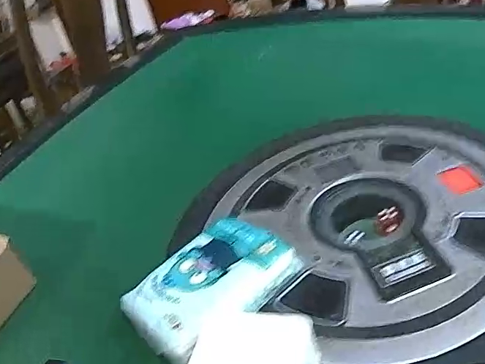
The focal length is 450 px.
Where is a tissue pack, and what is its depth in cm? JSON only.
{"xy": [210, 288], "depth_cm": 20.4}
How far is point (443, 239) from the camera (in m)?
0.217
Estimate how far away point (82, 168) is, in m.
0.390
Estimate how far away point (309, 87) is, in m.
0.398
